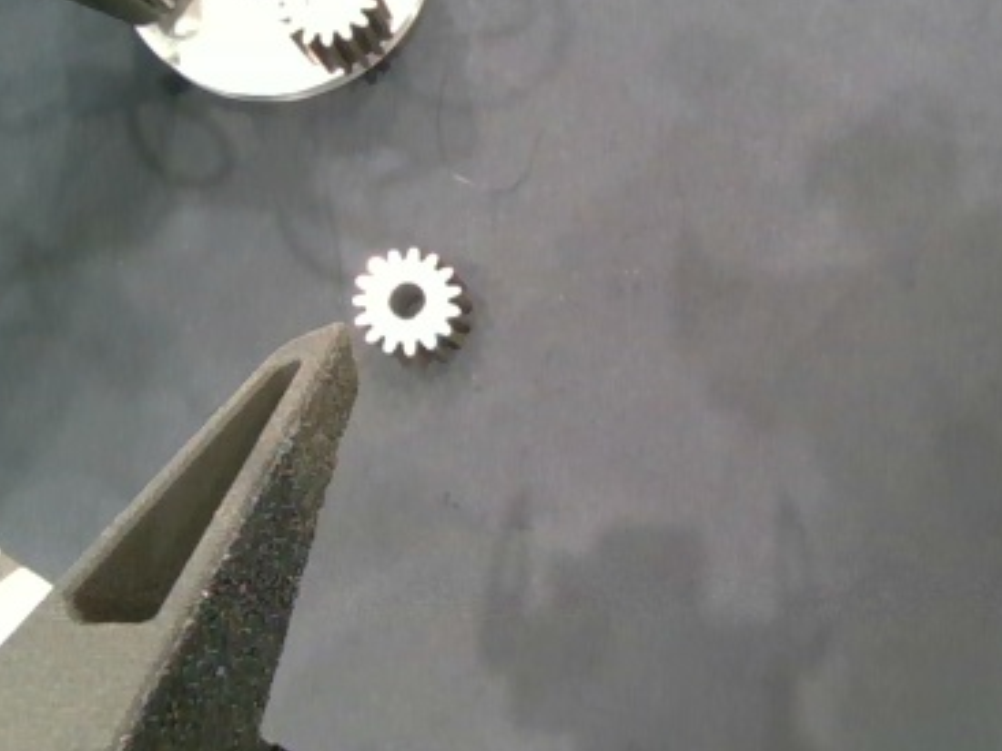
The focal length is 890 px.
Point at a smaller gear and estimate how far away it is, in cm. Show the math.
Position in the image: (413, 299)
Edges: (356, 304), (470, 304)
Size in pixels = 470 − 356 = 114 px
True size ≈ 4.4 cm
Distance = focal length × true size ÷ size in pixels = 890 × 4.4 ÷ 114 = 34.4 cm
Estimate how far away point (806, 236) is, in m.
0.363
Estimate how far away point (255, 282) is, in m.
0.368
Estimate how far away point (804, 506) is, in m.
0.350
